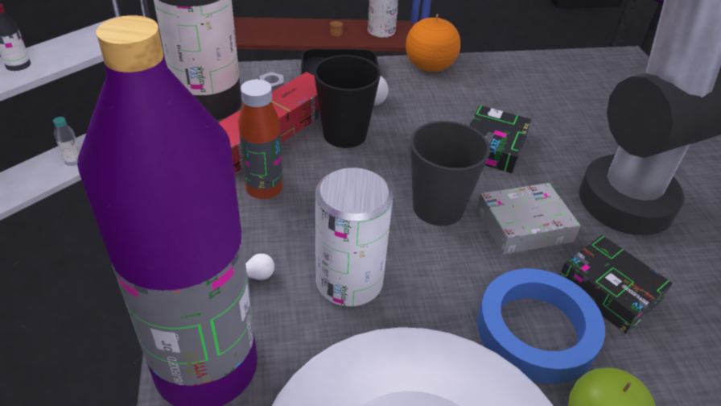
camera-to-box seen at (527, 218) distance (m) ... 0.630
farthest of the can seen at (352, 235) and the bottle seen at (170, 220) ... can
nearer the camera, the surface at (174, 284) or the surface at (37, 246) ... surface at (174, 284)
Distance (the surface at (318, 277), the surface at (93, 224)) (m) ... 1.215
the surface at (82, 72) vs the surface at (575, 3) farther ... surface at (575, 3)
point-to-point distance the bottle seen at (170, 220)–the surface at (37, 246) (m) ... 1.376
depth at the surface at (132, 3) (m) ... 2.512
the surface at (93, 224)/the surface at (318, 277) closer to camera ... surface at (318, 277)
